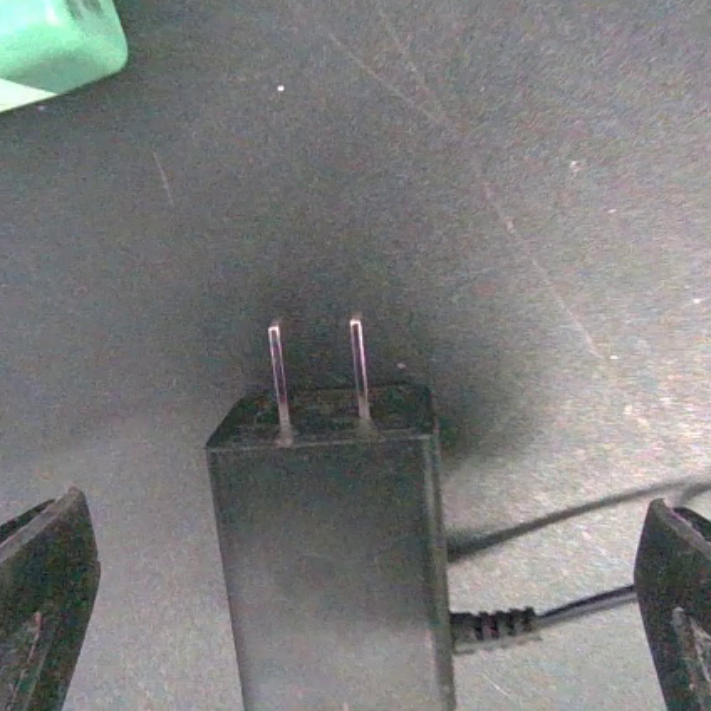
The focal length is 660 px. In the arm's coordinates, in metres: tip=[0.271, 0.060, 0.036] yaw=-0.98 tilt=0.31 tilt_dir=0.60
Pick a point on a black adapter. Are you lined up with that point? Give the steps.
Black adapter: pixel (322, 475)
Spot straight below the gripper: (367, 538)
Error right in the image ≈ -0.006 m
Error up in the image ≈ 0.010 m
Image right, in the arm's axes = (cos(yaw), sin(yaw)) = (cos(-0.98), sin(-0.98)) = (0.557, -0.830)
Image up, in the arm's axes = (-sin(yaw), cos(yaw)) = (0.830, 0.557)
Move = error right × image right + error up × image up = -0.006 × (0.557, -0.830) + 0.010 × (0.830, 0.557) = (0.005, 0.011) m
Target = tip + move = (0.271, 0.060) + (0.005, 0.011) = (0.276, 0.071) m
Distance to move = √(0.005² + 0.011²) = 0.012 m
Lined up (within 0.02 m)? 0.012 < 0.02, so yes
